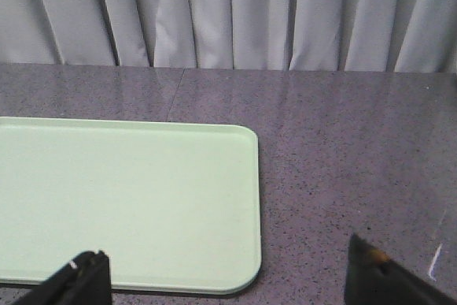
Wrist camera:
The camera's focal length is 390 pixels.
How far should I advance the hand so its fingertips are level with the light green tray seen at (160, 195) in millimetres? 282 mm ahead.
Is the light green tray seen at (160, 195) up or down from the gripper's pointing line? Shift down.
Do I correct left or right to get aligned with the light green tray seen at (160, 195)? I'd say left.
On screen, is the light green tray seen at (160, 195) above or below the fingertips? In the picture, the light green tray seen at (160, 195) is above the fingertips.
